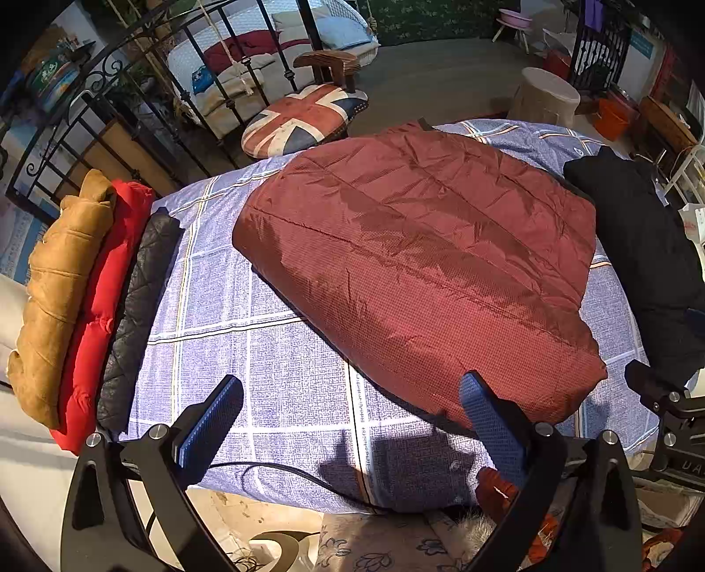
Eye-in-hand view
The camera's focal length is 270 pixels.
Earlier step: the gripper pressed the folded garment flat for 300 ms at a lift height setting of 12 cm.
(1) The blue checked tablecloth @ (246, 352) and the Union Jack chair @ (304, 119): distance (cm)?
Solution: 60.1 cm
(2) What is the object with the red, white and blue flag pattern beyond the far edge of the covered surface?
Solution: It is a seat or cushion with a Union Jack design.
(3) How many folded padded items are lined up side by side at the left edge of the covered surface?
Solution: There are three of them.
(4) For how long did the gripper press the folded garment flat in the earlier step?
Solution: 300 ms
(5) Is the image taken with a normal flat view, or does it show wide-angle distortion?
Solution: It shows strong wide-angle distortion, with curved edges and dark corners.
